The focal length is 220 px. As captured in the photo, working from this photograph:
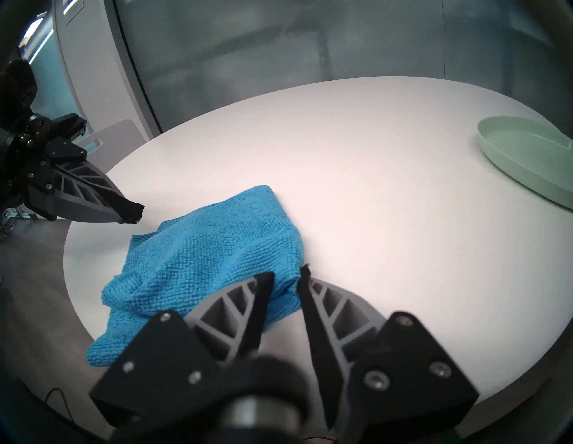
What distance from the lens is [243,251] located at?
14.2cm

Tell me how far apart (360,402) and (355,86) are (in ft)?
2.260

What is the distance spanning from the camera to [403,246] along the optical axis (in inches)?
5.19

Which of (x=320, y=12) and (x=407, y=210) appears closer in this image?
(x=407, y=210)

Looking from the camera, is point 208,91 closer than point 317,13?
No

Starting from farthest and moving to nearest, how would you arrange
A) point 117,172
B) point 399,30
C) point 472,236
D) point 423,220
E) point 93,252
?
1. point 399,30
2. point 117,172
3. point 93,252
4. point 423,220
5. point 472,236

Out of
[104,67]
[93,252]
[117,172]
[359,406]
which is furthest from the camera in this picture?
[104,67]

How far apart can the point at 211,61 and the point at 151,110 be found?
454 millimetres

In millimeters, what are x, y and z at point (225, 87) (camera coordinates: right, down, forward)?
(-265, -588, 937)

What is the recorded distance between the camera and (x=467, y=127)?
250 mm

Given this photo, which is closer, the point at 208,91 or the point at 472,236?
the point at 472,236

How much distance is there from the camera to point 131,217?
173mm

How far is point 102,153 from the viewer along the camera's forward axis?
31.12 inches

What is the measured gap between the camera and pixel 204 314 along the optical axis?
7.6 cm

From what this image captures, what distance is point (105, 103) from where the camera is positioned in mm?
1008

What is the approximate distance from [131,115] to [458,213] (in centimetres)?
137.9

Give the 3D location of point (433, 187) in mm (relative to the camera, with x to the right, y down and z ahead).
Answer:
(125, -25, 170)

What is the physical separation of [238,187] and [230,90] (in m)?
0.913

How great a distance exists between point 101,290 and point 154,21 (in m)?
1.200

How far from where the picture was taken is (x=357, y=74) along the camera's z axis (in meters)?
0.787

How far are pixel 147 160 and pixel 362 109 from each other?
1.369 ft

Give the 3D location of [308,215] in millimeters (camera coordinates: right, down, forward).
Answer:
(20, -2, 175)

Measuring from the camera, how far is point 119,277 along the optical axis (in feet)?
0.438
